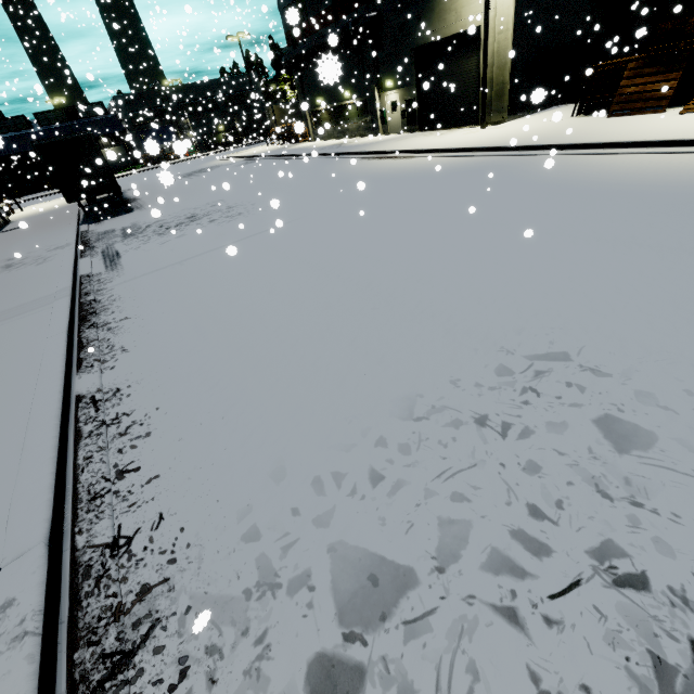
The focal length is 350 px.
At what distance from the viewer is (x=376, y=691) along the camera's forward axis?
2021mm

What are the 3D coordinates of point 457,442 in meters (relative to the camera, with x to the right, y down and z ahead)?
(1.04, 0.91, 3.29)

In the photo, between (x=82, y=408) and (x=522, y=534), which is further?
(x=82, y=408)

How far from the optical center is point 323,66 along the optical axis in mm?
2402

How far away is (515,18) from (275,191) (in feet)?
46.9

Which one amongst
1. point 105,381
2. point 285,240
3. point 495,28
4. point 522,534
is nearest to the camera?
point 522,534

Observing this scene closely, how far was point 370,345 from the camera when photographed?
191 inches

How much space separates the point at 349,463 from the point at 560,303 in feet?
12.2

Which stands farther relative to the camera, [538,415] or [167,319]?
[167,319]

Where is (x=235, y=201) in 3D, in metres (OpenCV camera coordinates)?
(-5.24, -6.88, 16.36)

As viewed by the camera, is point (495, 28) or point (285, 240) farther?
point (495, 28)

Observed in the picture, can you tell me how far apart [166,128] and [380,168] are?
204ft

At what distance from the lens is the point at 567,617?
2135mm

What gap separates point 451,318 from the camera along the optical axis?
500 centimetres

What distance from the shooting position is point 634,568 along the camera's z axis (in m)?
2.26

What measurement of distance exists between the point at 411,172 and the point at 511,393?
12.8 metres

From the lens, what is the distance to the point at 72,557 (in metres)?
2.99

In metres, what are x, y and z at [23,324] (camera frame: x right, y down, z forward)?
(-6.88, -0.47, 7.38)

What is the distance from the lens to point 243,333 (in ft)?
19.0

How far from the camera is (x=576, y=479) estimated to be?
2801 mm

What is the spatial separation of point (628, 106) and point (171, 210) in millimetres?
20579

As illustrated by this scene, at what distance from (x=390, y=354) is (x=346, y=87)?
1247 inches

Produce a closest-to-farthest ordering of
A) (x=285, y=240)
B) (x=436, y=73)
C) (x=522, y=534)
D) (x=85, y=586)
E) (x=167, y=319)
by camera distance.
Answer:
(x=522, y=534) < (x=85, y=586) < (x=167, y=319) < (x=285, y=240) < (x=436, y=73)
